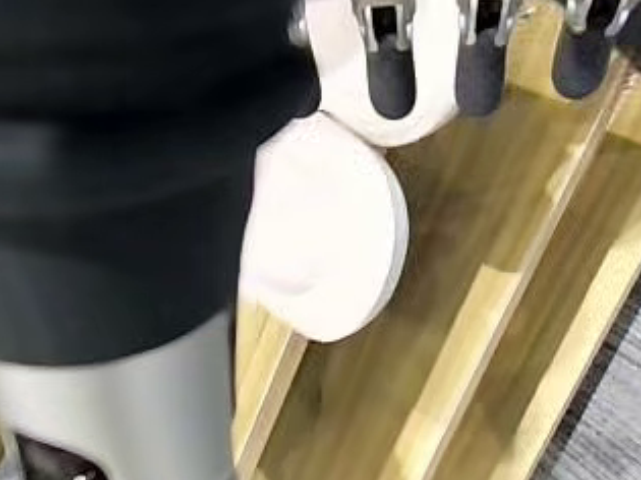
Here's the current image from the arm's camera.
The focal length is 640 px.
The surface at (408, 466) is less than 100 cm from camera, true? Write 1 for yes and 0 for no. 1
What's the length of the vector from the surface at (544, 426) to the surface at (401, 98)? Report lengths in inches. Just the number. 20.4
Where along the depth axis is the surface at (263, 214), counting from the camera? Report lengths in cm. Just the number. 33.1
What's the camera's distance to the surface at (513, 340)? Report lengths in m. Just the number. 0.626
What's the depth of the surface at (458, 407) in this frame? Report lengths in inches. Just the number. 18.1
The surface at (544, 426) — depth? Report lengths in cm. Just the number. 60.6
